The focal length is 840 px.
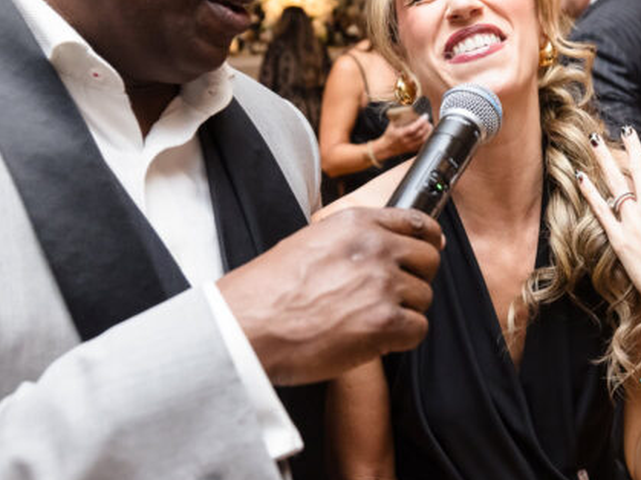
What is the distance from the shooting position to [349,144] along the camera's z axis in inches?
126

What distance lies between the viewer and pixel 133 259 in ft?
2.89

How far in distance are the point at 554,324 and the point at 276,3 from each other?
535cm

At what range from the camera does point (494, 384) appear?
131 cm

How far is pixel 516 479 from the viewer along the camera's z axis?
129cm

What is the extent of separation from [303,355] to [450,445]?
2.09 feet

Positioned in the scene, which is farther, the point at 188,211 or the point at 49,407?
the point at 188,211

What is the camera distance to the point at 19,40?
897mm

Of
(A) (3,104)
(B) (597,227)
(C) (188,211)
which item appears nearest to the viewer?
(A) (3,104)

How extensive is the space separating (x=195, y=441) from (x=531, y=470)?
74 centimetres

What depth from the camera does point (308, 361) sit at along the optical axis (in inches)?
29.1

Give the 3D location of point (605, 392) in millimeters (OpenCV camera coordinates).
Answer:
(464, 249, 1333)

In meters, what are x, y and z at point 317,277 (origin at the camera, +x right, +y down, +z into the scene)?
(0.00, 0.03, 0.74)

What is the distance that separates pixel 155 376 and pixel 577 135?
0.98 metres

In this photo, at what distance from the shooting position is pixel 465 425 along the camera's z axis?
1.29 metres

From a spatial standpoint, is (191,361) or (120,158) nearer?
(191,361)

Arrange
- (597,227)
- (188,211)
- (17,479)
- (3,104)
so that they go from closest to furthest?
1. (17,479)
2. (3,104)
3. (188,211)
4. (597,227)

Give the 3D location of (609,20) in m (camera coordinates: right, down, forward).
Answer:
(0.96, -0.73, 2.62)

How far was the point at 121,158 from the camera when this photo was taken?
100cm

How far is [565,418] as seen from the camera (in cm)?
131

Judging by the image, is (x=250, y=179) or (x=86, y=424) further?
(x=250, y=179)

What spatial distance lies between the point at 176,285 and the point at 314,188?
0.46 metres

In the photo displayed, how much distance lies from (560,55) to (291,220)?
78cm
